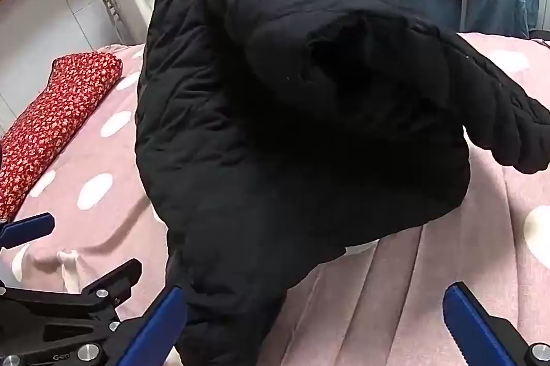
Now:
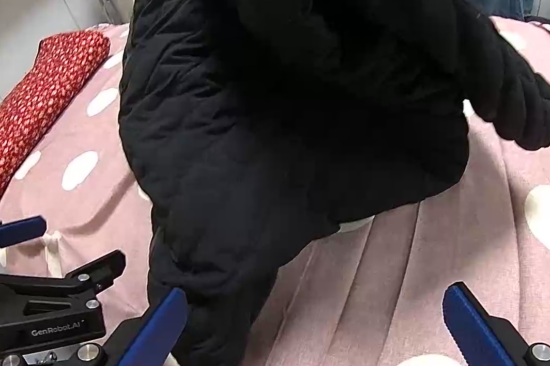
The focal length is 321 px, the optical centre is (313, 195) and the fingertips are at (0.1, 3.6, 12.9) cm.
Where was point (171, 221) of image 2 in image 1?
[187, 247]
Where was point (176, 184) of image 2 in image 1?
[191, 212]
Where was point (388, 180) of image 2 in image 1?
[391, 206]
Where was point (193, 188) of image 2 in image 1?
[207, 216]
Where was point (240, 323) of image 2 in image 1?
[251, 341]
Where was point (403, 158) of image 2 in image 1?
[405, 184]
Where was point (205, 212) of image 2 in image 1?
[219, 239]
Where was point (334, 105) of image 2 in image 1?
[338, 136]
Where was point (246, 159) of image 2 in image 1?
[256, 189]
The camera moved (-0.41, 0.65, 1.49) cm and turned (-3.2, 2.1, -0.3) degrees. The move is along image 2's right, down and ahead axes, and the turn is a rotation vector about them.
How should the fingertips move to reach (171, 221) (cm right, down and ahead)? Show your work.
In image 1: (187, 247)
Lens distortion: small
With the camera's turn undone = (187, 247) rotated by (3.2, -2.1, 0.3) degrees = (174, 229)
Parallax in y = 229 - 221 = 8 px, too small to triangulate
Depth ~ 16.3 cm
Right of the camera ~ -7.8 cm
Down from the camera ~ 1.4 cm
Offset = (right, down, depth) - fingertips = (-7.8, 1.4, 16.3) - (0.1, 3.6, 12.9) = (-7.9, -2.2, 3.4) cm
Between the fingers? no
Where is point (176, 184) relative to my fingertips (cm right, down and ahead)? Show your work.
In image 1: (191, 212)
Lens distortion: too large to triangulate
Depth ~ 16.4 cm
Right of the camera ~ -7.5 cm
Down from the camera ~ -0.6 cm
Offset = (right, down, depth) - fingertips = (-7.5, -0.6, 16.4) - (0.1, 3.6, 12.9) = (-7.6, -4.2, 3.5) cm
Between the fingers? no
